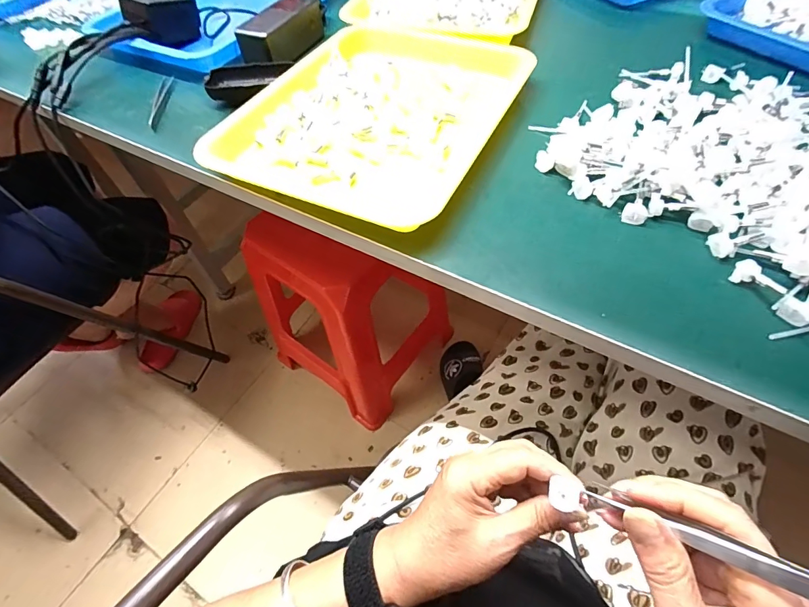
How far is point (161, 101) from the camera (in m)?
0.507
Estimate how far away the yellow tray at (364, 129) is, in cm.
45.1
